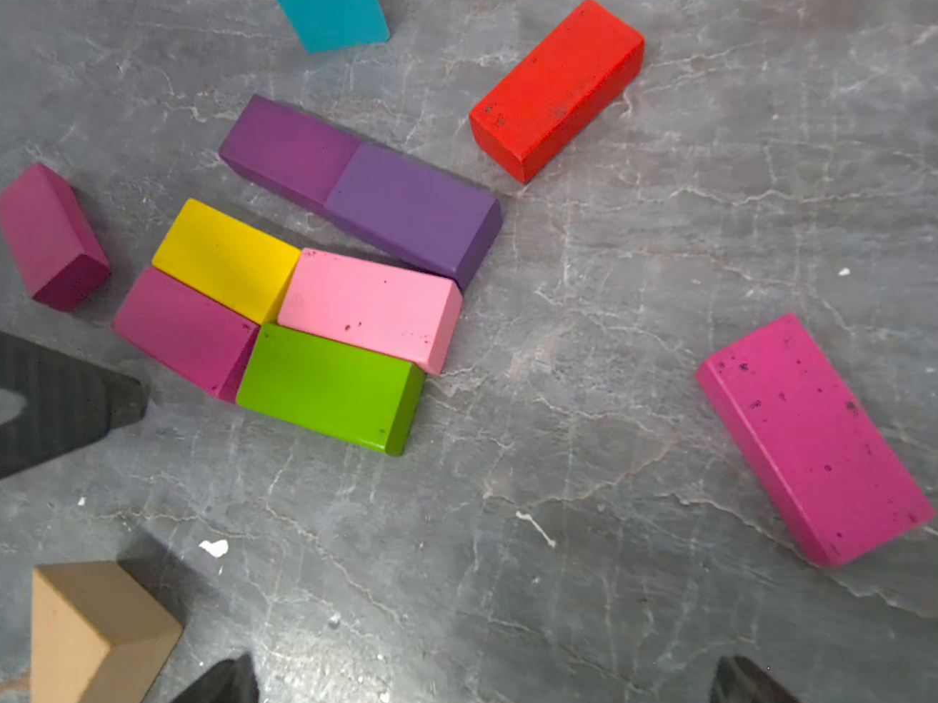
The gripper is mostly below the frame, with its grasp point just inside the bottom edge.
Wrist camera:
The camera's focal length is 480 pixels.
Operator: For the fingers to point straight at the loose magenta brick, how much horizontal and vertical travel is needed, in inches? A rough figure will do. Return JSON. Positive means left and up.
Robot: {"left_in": -3, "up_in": 1}
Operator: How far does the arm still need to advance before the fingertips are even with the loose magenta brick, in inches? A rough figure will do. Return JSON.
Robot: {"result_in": 2}
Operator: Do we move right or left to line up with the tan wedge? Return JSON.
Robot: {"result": "left"}
